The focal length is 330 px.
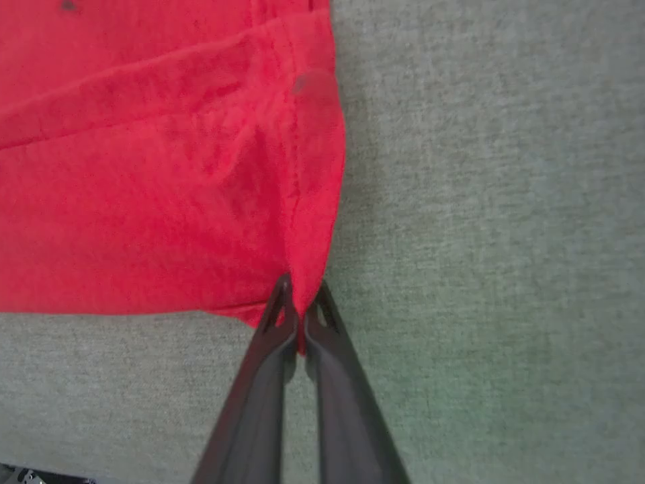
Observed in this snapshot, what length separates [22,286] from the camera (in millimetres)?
115

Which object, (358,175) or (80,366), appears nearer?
(358,175)

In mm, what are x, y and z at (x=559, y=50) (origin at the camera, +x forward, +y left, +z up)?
(88, -62, 50)

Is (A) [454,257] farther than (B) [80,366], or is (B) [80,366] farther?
(B) [80,366]

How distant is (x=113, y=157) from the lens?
0.100 m

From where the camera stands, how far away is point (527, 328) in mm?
93

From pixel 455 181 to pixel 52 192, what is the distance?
129 millimetres

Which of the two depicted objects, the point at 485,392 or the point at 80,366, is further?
the point at 80,366

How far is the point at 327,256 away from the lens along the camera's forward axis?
9.3cm

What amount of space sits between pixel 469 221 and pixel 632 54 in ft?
0.193

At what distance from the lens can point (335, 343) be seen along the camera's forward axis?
7.5 cm

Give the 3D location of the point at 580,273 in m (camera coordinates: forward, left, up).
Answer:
(0.090, -0.068, -0.008)

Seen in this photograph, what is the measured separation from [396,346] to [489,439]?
3.8 cm

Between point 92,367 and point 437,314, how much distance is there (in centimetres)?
12.3

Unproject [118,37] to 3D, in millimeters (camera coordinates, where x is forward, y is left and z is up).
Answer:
(97, 64, 64)

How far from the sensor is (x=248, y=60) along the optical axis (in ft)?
0.297

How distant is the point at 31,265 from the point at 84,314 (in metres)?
0.026

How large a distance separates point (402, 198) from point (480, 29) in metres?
0.049

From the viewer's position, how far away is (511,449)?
9.8cm

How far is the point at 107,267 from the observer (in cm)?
10.8

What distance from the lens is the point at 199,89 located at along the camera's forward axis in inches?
3.72
